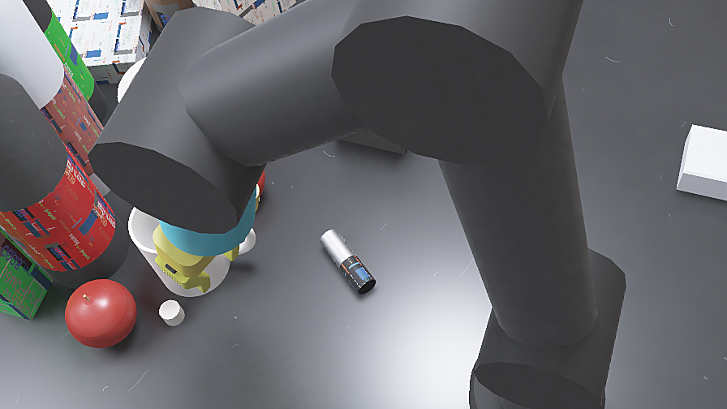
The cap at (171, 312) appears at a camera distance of 78.5 centimetres.
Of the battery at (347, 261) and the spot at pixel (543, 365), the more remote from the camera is the battery at (347, 261).
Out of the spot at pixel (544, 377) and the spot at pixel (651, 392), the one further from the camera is the spot at pixel (651, 392).
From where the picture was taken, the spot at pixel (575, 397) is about 54.0 centimetres away.
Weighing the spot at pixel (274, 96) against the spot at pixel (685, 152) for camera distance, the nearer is the spot at pixel (274, 96).
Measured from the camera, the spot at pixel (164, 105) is 41.4 centimetres away.
